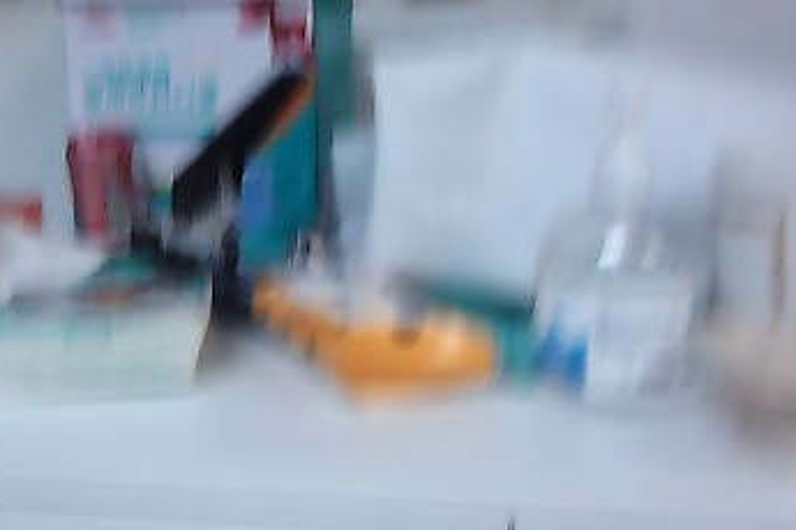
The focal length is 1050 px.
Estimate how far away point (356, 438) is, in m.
0.491
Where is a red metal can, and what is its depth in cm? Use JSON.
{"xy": [102, 155], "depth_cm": 88.6}
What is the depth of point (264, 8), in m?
0.919
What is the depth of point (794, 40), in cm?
102.9
